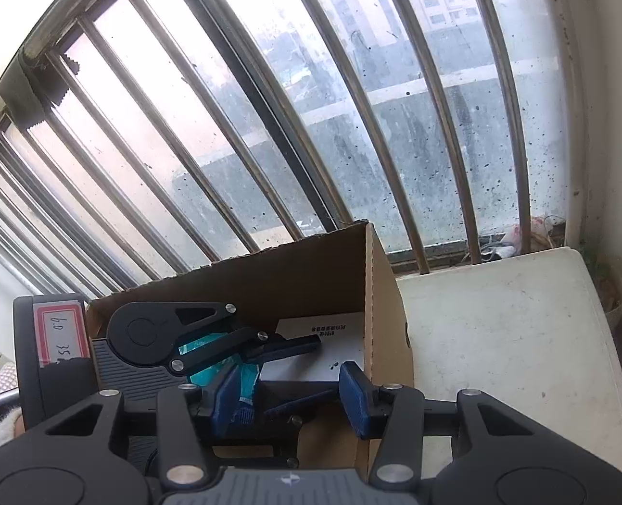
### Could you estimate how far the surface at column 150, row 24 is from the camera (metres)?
0.527

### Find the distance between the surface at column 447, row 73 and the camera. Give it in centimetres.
56.8

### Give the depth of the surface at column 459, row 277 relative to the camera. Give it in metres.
0.281

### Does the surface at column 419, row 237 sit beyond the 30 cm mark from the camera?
yes

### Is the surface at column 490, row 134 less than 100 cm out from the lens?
yes

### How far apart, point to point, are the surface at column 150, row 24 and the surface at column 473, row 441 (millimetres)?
740

